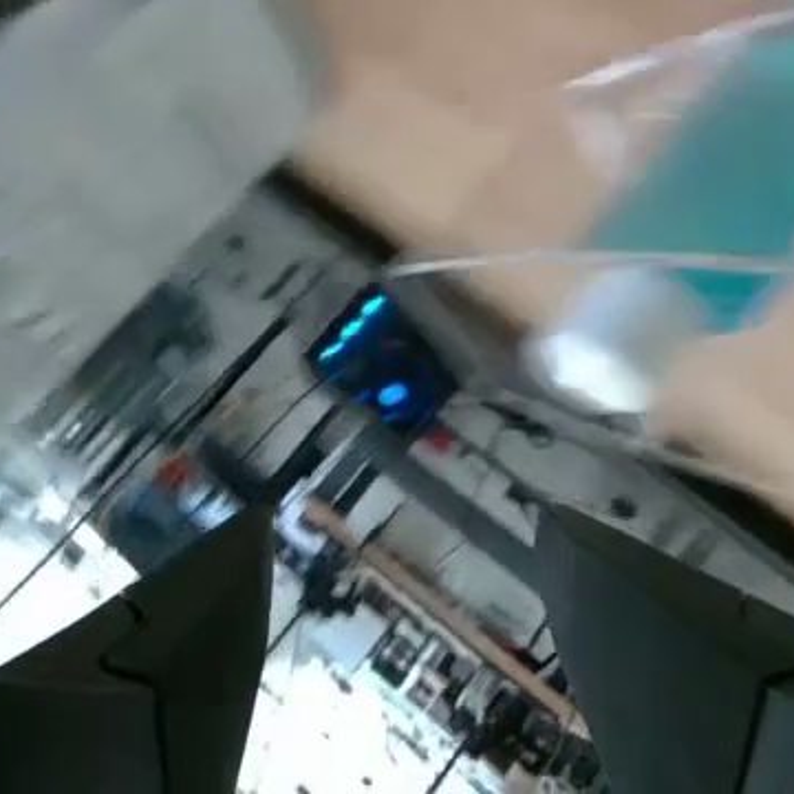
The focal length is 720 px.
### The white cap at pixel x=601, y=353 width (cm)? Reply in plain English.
The physical width of the white cap at pixel x=601, y=353 comes out to 2.1 cm.

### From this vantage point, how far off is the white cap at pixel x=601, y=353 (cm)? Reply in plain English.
Relative to the camera, the white cap at pixel x=601, y=353 sits at a depth of 12.5 cm.

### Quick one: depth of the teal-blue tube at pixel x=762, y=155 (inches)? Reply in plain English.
In this image, the depth of the teal-blue tube at pixel x=762, y=155 is roughly 5.3 in.

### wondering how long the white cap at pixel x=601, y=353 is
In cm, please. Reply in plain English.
The overall length of the white cap at pixel x=601, y=353 works out to 2.9 cm.

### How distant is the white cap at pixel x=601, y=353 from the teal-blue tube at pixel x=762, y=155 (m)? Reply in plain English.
The segment joining the teal-blue tube at pixel x=762, y=155 and the white cap at pixel x=601, y=353 has a length of 0.053 m.

